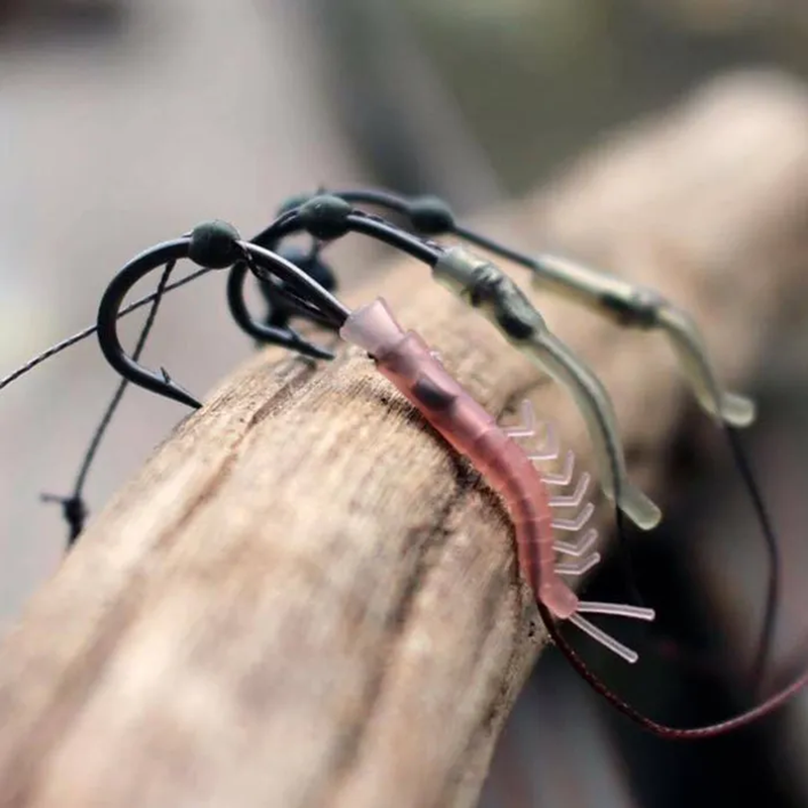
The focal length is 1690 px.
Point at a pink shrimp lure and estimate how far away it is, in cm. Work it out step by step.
Pixel: (500, 468)
Edge pixels: (370, 304), (636, 659)
Size in the image = sqrt((636 - 370)^2 + (659 - 304)^2) = 444 px
Real size ≈ 2.7 cm
Depth = focal length * real size / size in the image = 1690 * 2.7 / 444 = 10.3 cm
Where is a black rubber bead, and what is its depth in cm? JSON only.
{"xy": [325, 217], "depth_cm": 11.1}
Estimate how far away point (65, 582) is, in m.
0.096
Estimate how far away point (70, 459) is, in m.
0.162
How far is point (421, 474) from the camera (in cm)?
10.4
